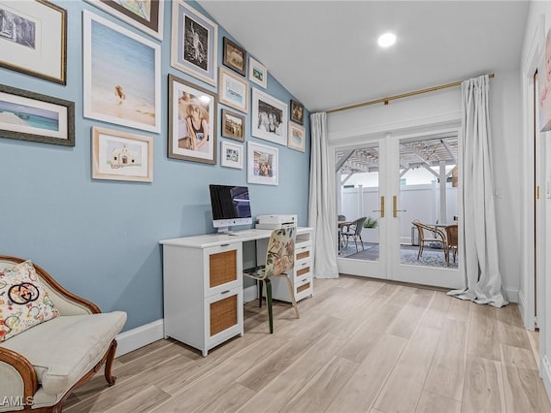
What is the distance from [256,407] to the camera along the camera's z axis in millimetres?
1463

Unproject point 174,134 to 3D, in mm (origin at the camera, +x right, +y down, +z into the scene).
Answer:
(-856, -612, 2368)

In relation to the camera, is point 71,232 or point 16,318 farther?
point 71,232

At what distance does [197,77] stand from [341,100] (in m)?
2.15

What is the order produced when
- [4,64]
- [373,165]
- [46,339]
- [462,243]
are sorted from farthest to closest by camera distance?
[373,165] → [462,243] → [4,64] → [46,339]

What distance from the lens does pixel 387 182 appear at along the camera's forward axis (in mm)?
3809

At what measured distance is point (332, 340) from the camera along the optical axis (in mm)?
2196

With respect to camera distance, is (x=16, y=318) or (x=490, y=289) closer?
(x=16, y=318)

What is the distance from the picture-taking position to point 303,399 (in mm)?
1520

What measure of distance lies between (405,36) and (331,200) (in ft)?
7.19

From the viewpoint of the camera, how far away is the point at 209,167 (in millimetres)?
2716

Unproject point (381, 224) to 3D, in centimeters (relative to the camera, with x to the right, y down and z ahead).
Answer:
(147, 25, 386)

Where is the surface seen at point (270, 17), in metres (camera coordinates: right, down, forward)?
(-0.05, -1.83, 2.71)

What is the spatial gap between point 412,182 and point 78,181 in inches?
143

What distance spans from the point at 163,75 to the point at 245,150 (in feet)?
3.68

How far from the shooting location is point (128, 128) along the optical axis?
208 cm

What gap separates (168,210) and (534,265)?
3.11 metres

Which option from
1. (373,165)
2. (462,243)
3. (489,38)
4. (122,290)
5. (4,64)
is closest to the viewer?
(4,64)

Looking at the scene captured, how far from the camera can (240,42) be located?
303 cm

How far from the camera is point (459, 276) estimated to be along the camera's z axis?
3.33m

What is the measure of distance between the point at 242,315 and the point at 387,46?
299 cm

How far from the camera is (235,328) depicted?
2.23m

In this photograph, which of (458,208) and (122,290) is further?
(458,208)
